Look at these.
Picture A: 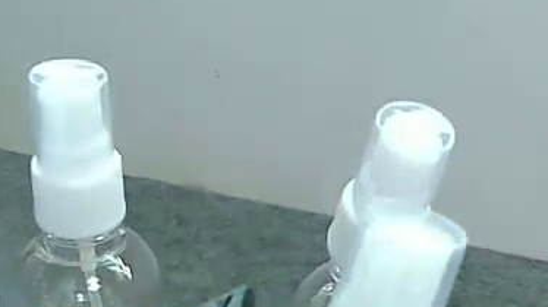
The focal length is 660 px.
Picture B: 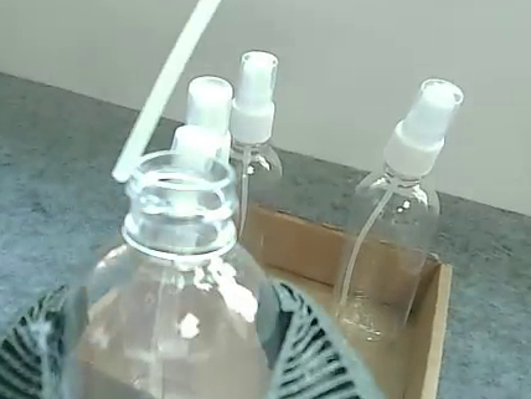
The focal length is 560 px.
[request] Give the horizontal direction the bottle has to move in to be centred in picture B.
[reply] left
